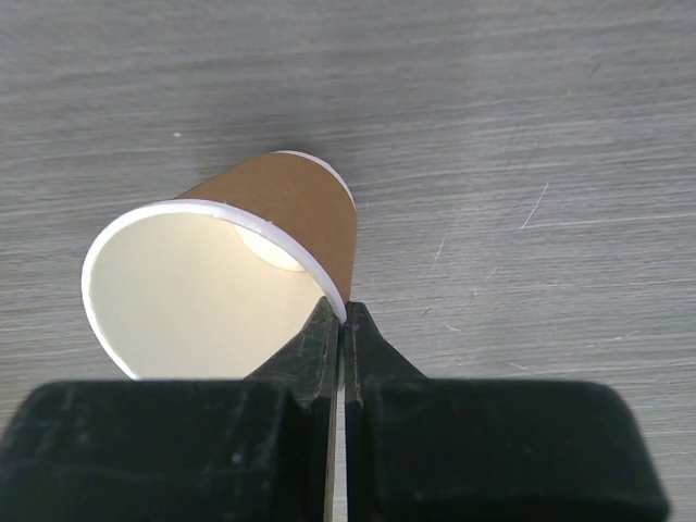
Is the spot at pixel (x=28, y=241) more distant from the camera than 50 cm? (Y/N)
N
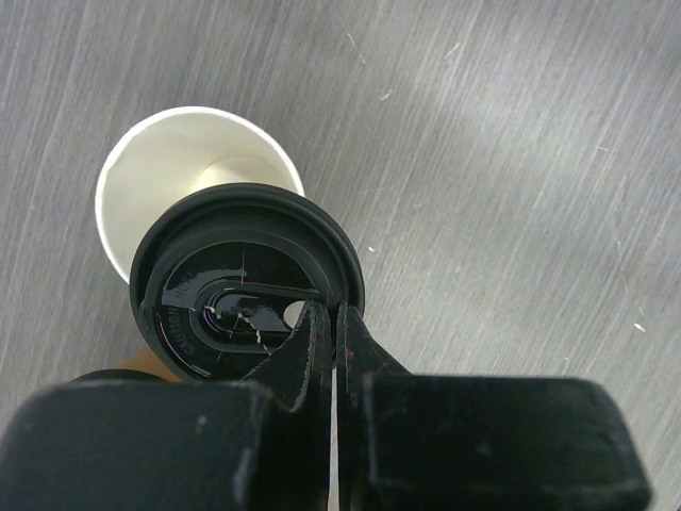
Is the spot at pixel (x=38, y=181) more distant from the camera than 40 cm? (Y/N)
N
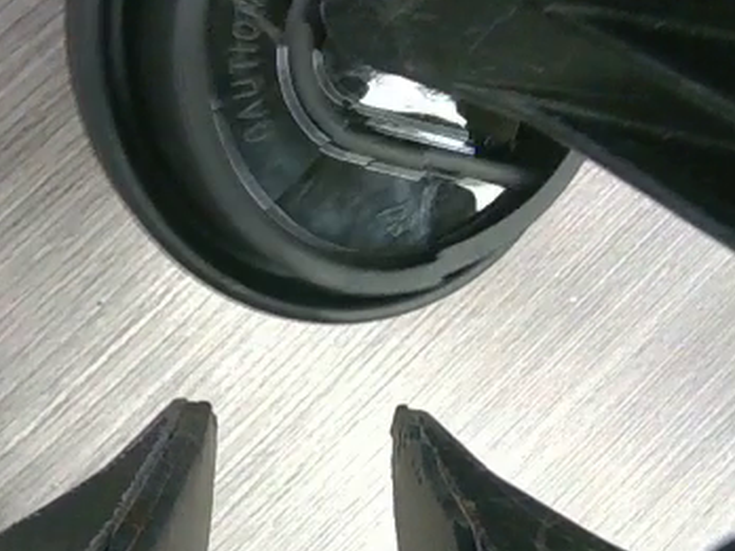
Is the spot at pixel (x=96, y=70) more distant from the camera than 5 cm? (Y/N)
Y
